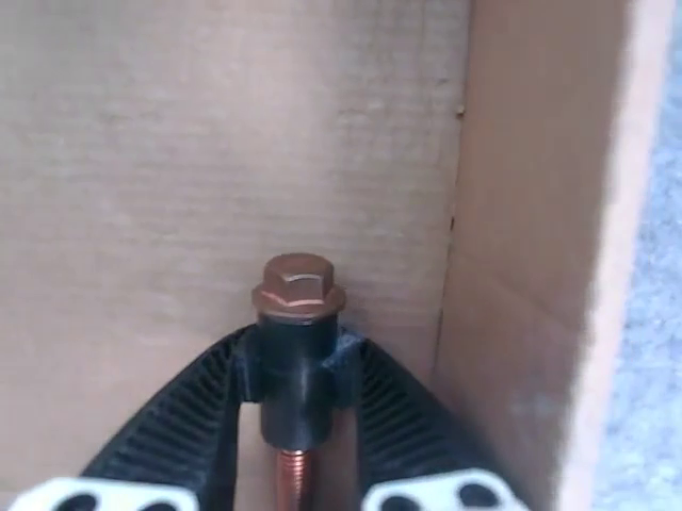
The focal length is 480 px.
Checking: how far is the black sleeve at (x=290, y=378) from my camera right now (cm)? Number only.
11.4
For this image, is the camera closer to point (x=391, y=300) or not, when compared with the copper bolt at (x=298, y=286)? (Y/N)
N
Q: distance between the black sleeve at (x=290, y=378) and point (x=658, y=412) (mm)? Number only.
105
